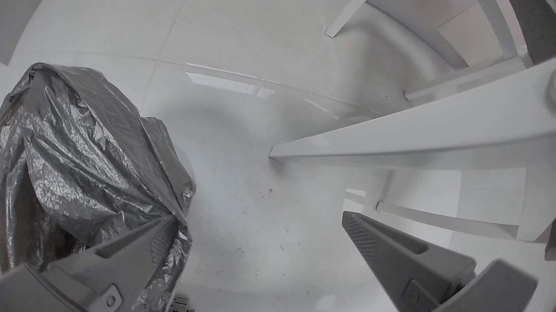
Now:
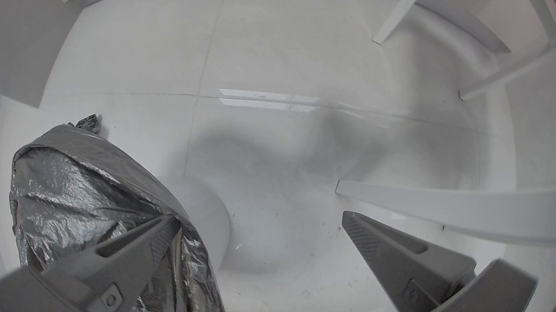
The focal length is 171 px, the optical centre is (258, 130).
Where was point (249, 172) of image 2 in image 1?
[194, 132]
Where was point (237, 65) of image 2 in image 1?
[197, 38]
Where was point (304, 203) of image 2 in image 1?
[240, 165]
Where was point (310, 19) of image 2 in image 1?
[272, 7]
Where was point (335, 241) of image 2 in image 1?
[268, 204]
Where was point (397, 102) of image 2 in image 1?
[338, 89]
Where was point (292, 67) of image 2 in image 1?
[246, 45]
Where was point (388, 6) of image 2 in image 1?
[350, 7]
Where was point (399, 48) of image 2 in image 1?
[351, 44]
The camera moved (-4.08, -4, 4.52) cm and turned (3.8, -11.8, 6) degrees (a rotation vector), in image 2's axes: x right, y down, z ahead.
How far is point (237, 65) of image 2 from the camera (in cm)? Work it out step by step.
In image 1: (197, 38)
Lens distortion: too large to triangulate
Depth by eye ≈ 35.2 cm
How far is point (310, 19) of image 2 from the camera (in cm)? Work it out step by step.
In image 1: (272, 7)
Lens distortion: too large to triangulate
Depth by eye ≈ 37.1 cm
